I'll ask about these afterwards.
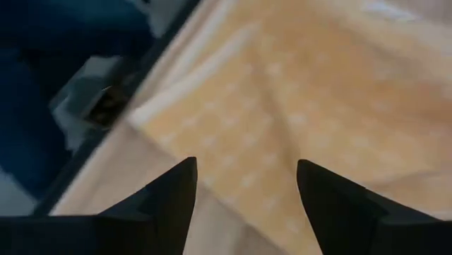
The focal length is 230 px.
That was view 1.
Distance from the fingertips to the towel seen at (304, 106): 19.0cm.
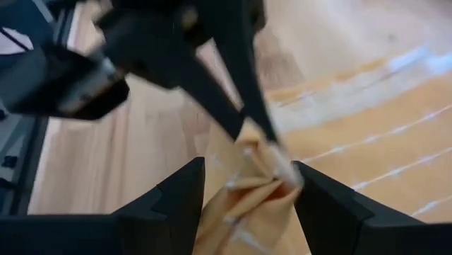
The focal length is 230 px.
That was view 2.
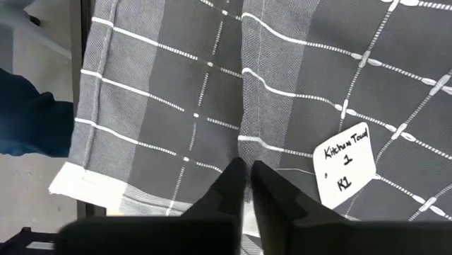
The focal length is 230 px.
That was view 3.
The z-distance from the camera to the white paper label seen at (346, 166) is 14.7cm.
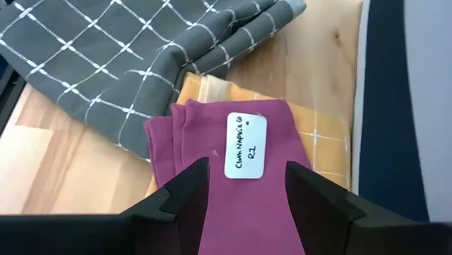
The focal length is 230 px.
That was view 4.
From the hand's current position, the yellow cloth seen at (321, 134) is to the right.
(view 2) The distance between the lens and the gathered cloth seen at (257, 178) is 9.1cm.
